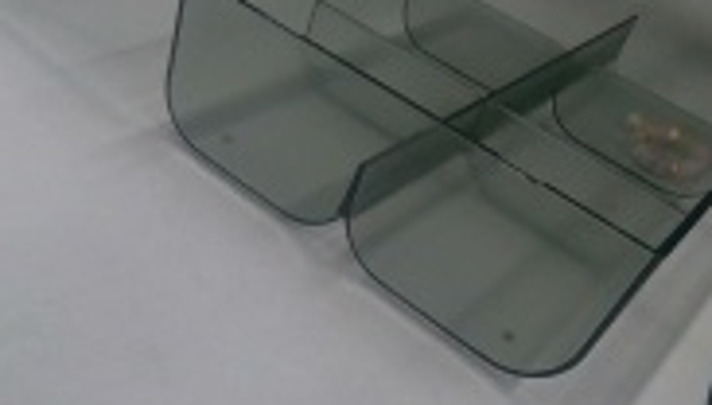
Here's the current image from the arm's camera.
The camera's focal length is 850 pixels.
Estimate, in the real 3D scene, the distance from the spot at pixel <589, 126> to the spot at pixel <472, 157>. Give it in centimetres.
Roughly 13.6 cm
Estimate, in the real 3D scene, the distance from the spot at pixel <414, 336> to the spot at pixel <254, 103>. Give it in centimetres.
Roughly 6.7 cm
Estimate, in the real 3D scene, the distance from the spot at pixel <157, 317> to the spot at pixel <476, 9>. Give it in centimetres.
Roughly 22.5 cm
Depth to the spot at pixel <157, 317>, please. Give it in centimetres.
Roughly 17.3 cm
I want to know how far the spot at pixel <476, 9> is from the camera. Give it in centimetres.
Roughly 35.6 cm
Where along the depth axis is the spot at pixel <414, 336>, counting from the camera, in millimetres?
Roughly 195 mm
